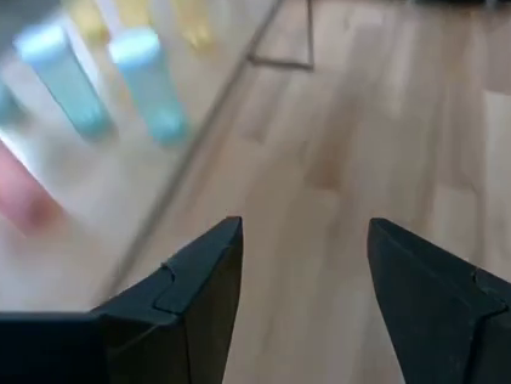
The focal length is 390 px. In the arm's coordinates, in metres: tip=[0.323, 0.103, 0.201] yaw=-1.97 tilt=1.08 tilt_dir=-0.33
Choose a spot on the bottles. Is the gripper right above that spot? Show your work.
Bottles: pixel (68, 68)
Going straight down, the gripper lands: below the picture
Offset right in the picture: about -0.130 m
Offset up in the picture: about 0.129 m
Picture right, in the arm's axes = (cos(yaw), sin(yaw)) = (cos(-1.97), sin(-1.97)) = (-0.389, -0.921)
Picture up, in the arm's axes = (-sin(yaw), cos(yaw)) = (0.921, -0.389)
Move = offset right * picture right + offset up * picture up = -0.130 * (-0.389, -0.921) + 0.129 * (0.921, -0.389) = (0.169, 0.070) m
New position = tip + move = (0.323, 0.103) + (0.169, 0.070) = (0.492, 0.173) m
Length of the move = sqrt(0.169^2 + 0.070^2) = 0.183 m
Lined up (within 0.02 m)? 0.183 >= 0.02, so no
